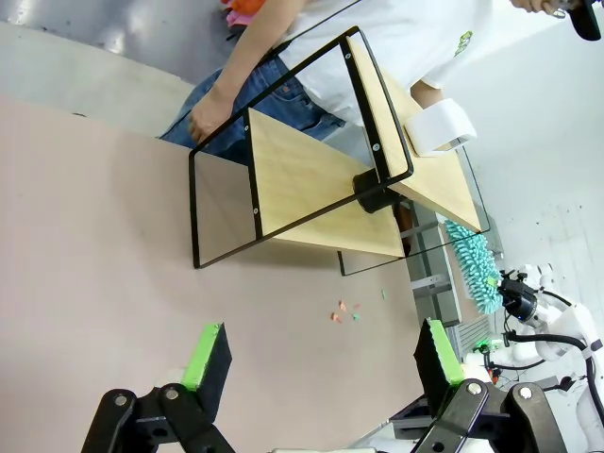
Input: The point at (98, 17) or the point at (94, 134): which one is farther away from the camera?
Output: The point at (98, 17) is farther.
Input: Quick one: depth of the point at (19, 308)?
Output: Approximately 296 millimeters.
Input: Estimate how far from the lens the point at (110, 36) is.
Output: 1378 millimeters, roughly.
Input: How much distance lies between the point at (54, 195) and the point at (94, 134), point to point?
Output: Just about 122 millimeters.
